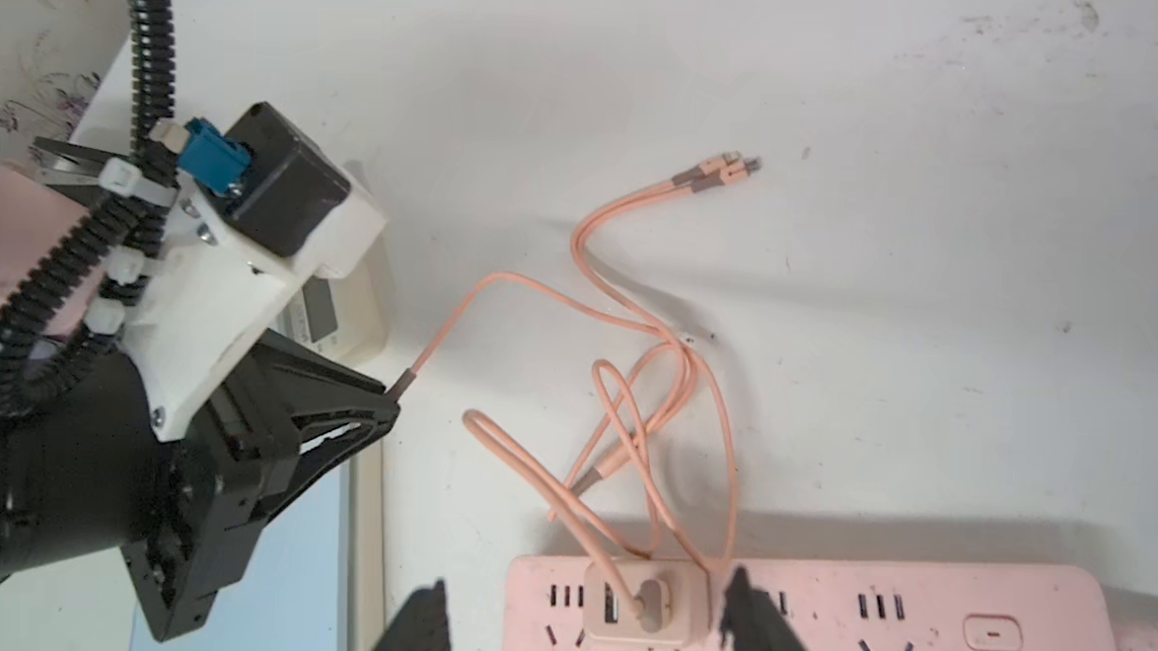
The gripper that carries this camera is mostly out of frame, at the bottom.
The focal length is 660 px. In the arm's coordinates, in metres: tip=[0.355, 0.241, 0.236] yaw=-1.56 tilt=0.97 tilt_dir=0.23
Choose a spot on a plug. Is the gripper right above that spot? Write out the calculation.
Plug: pixel (666, 583)
Going straight down, the gripper lands at: (741, 616)
Gap right in the image ≈ -0.027 m
Gap up in the image ≈ 0.011 m
Image right, in the arm's axes = (cos(yaw), sin(yaw)) = (cos(-1.56), sin(-1.56)) = (0.011, -1.000)
Image up, in the arm's axes = (-sin(yaw), cos(yaw)) = (1.000, 0.011)
Move = gap right × image right + gap up × image up = -0.027 × (0.011, -1.000) + 0.011 × (1.000, 0.011) = (0.011, 0.027) m
New position = tip + move = (0.355, 0.241) + (0.011, 0.027) = (0.366, 0.268) m
Length of the move = √(0.011² + 0.027²) = 0.029 m
Lined up (within 0.02 m)? 0.029 ≥ 0.02, so no
